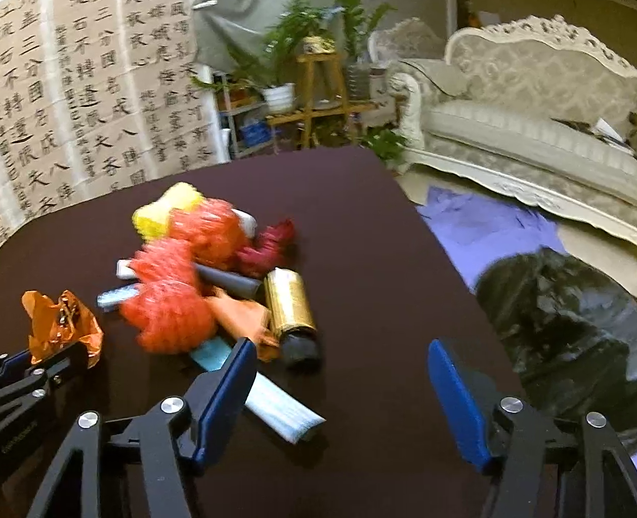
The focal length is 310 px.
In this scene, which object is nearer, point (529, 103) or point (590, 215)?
point (590, 215)

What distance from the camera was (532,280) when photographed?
12.47 inches

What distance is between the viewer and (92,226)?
0.363m

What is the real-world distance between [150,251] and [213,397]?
13.9 cm

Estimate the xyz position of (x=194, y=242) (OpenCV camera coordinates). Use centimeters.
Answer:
(-9.1, -1.2, 21.7)

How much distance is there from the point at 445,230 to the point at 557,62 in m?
1.437

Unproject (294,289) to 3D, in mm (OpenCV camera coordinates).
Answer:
(-15, 19, 194)

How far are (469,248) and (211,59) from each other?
1.341m

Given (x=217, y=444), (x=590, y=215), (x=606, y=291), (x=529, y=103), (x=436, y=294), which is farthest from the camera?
(x=529, y=103)

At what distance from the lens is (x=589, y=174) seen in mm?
976

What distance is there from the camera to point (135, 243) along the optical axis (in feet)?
0.991

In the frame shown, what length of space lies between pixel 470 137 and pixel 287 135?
1.023 meters

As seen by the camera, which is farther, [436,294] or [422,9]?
[422,9]

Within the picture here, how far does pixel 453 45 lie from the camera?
1735 mm

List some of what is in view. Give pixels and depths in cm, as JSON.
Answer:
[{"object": "gold cylinder", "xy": [290, 308], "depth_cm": 18.1}, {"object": "black bin bag", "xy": [575, 336], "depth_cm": 28.2}, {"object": "pale blue tube", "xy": [281, 409], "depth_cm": 14.0}]

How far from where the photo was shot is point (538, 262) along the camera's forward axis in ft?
1.018

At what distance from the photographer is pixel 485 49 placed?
152.6cm

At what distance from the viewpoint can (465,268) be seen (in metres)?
1.089
